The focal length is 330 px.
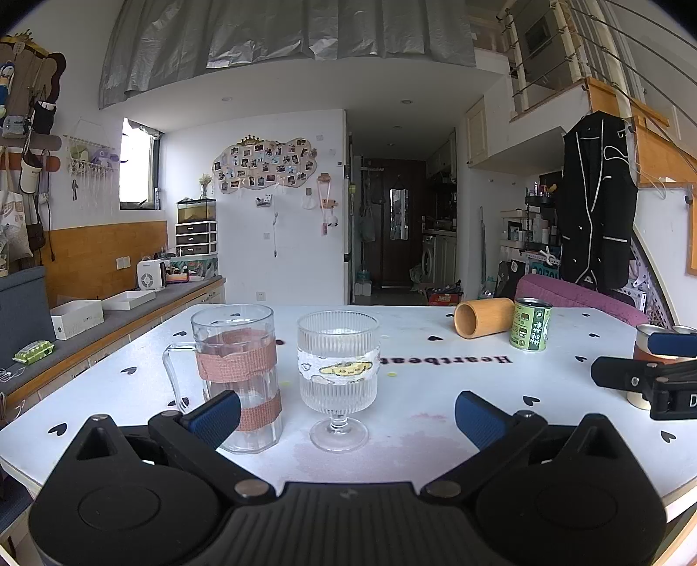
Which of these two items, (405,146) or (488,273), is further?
(405,146)

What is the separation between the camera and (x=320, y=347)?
0.268 meters

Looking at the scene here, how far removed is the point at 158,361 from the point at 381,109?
2.733m

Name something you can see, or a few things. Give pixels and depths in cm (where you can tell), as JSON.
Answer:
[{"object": "bamboo cup", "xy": [482, 317], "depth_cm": 57.8}, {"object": "ribbed stemmed glass", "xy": [337, 370]}, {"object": "clear taped mug", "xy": [237, 370]}, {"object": "white table", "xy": [435, 392], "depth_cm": 41.7}]

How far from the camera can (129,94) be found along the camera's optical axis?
1.449 metres

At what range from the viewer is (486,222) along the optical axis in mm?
2481

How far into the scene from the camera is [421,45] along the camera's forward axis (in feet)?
4.468

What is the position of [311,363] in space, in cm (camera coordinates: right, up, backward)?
(-3.1, -3.9, -27.3)

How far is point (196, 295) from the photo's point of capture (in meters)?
2.255

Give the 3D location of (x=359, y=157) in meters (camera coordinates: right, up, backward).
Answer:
(0.162, 2.282, -4.263)

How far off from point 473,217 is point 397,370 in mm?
2467

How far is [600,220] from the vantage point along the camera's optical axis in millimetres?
897

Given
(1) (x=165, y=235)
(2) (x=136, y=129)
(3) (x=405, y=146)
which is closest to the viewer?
(2) (x=136, y=129)

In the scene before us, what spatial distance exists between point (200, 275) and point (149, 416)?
2498 millimetres

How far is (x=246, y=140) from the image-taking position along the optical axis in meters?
2.498

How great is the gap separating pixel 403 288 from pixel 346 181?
7.853 ft

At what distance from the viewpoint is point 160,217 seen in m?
2.602

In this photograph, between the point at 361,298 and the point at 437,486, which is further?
the point at 361,298
